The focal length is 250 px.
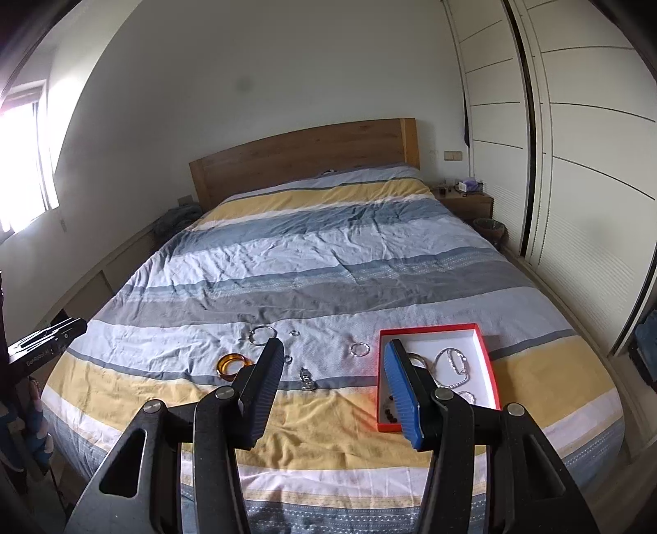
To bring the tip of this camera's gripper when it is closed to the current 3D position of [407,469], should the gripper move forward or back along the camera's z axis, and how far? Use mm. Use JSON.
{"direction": "forward", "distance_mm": 151}

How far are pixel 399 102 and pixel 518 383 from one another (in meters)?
1.988

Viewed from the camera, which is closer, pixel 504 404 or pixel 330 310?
pixel 504 404

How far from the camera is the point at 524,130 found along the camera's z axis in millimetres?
959

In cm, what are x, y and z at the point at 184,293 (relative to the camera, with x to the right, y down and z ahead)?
(-55.8, 5.2, 82.4)

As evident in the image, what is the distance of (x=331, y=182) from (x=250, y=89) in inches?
42.22

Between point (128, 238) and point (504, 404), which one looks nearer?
point (504, 404)

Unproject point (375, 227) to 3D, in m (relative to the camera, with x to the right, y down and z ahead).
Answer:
(0.175, -0.221, 1.054)

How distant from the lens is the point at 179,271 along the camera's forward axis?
1.006 m

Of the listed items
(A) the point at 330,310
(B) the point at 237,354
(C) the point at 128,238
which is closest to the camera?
(B) the point at 237,354

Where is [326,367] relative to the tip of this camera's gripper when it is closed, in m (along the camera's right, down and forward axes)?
(-0.017, 0.136, 0.353)

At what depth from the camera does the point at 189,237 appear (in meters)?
1.434

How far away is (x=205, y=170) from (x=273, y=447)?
2.113m

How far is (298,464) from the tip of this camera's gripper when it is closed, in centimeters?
32.4

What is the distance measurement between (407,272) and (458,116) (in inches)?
69.50

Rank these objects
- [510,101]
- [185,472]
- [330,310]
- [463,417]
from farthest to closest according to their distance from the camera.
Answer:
[510,101]
[330,310]
[185,472]
[463,417]

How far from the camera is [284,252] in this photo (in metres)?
0.981

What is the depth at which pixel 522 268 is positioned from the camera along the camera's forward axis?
127.7cm

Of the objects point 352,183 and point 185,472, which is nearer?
point 185,472

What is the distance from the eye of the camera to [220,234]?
1.339 metres

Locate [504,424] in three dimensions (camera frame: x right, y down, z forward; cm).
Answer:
(5.3, 4.5, 5.5)

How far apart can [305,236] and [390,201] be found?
580 mm

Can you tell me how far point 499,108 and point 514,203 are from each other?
26.01 inches

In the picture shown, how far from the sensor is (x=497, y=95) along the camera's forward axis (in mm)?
1072

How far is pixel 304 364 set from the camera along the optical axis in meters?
0.500

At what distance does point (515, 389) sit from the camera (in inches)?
13.34

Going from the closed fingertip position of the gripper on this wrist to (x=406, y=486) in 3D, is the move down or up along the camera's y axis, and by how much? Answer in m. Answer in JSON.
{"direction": "down", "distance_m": 0.256}
